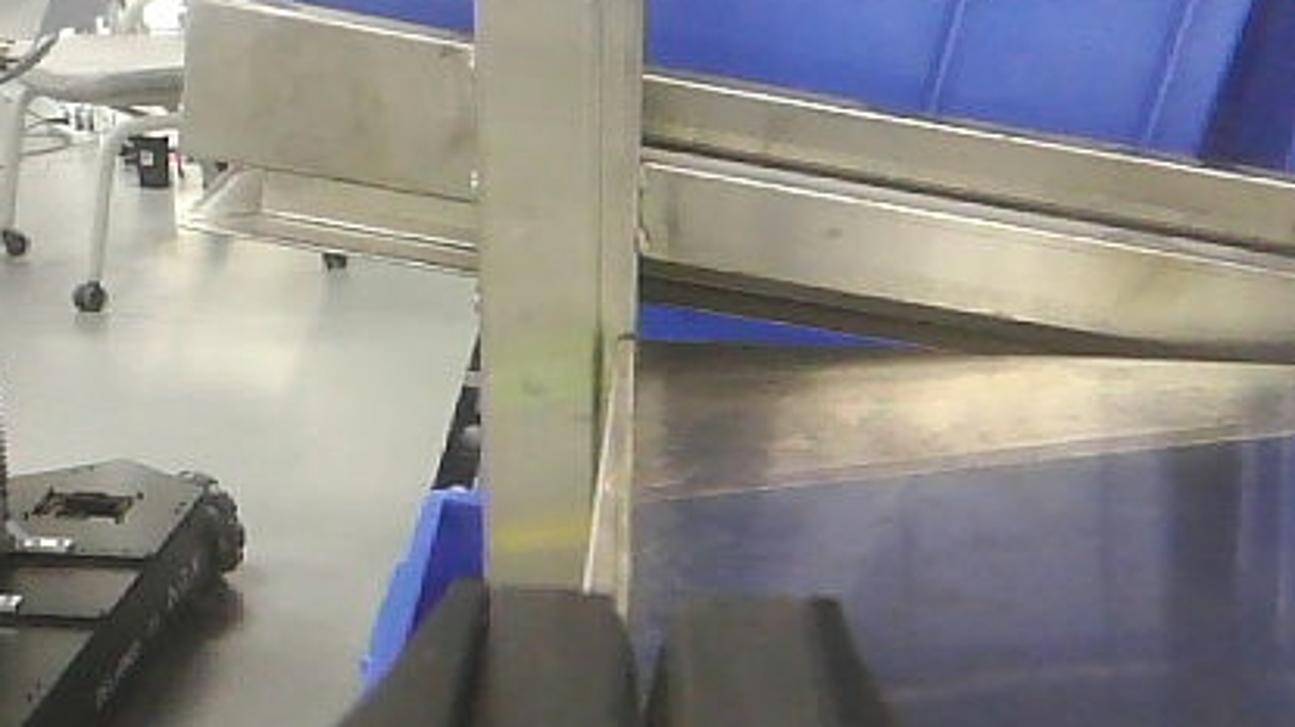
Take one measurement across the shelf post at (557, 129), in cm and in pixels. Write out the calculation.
True size ≈ 6.1 cm
Edge pixels: (478, 129), (638, 129)
Apparent size = 638 − 478 = 160 px
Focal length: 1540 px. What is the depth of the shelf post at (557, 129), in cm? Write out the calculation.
Depth = focal length × true size / apparent size = 1540 × 6.1 / 160 = 58.7 cm
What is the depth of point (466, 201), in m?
0.632
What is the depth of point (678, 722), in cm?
9.5
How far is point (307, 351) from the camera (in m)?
2.622
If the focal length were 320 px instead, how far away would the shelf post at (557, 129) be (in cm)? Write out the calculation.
Depth = focal length × true size / apparent size = 320 × 6.1 / 160 = 12.2 cm
